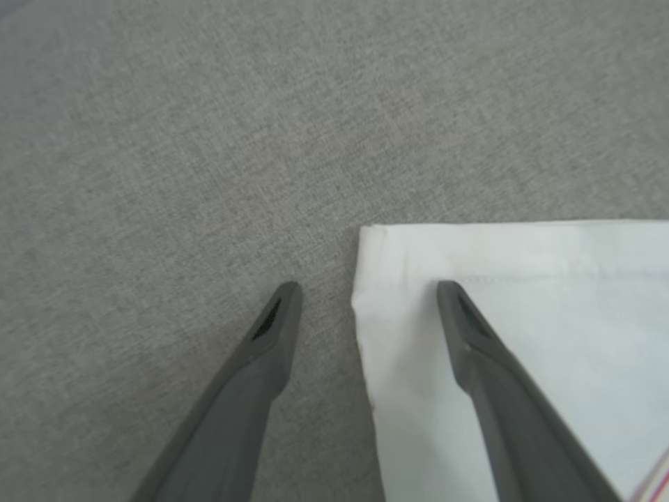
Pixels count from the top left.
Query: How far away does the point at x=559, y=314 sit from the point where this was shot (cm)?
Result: 10cm.
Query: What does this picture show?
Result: A close view of a gripper's two dark fingers over the corner of a white cloth lying on a grey surface.
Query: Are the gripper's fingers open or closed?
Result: Open
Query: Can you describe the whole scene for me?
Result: A piece of white fabric with a hemmed edge lies on a plain, speckled grey surface. Two dark gripper fingers reach in from the bottom, one over the grey surface and the other over the cloth. A bit of pinkish-red striping shows at the lower right edge.
